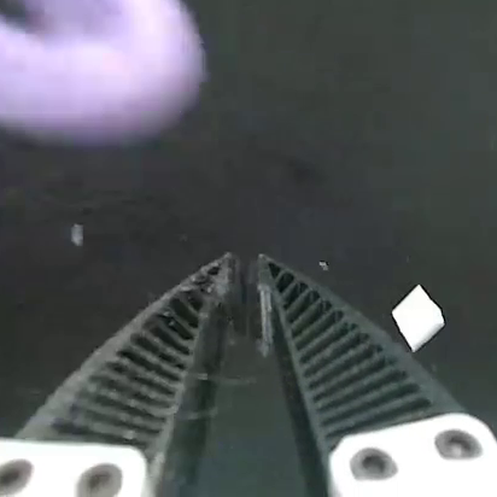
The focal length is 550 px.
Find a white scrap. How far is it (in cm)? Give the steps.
Pixel: (416, 317)
Endpoints: (400, 300), (432, 337)
Apparent span = sqrt((432 - 400)^2 + (337 - 300)^2) = 49 px
Actual span ≈ 2.5 cm
Distance = focal length * actual span / apparent span = 550 * 2.5 / 49 = 28.1 cm
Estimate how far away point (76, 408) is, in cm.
8.9
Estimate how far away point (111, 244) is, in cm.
25.0
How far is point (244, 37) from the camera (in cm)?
27.8
